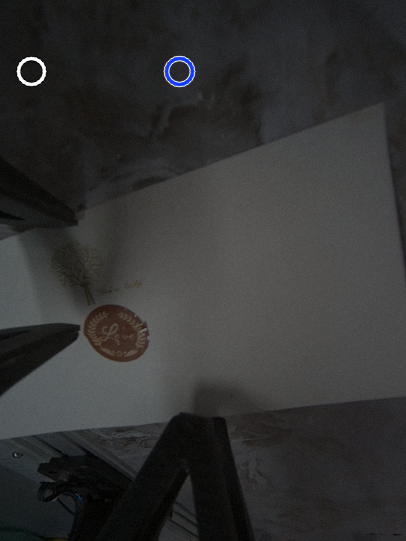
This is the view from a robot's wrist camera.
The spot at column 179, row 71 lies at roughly 0.070 m from the camera.
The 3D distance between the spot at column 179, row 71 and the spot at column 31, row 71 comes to 0.043 m.
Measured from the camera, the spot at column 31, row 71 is 0.070 m away.
